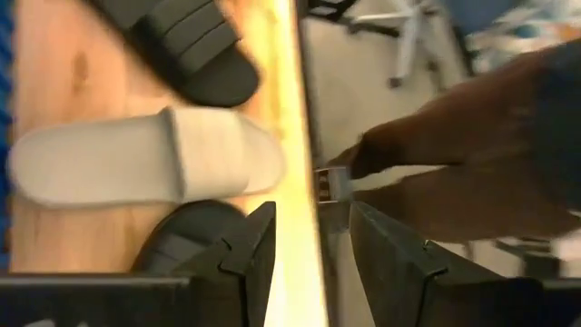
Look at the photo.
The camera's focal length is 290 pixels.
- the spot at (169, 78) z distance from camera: 32.7 centimetres
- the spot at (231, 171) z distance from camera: 30.5 centimetres
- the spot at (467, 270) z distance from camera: 6.0 centimetres
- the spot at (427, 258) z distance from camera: 6.5 centimetres
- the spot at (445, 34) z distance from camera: 198.8 centimetres
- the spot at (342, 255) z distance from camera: 41.3 centimetres
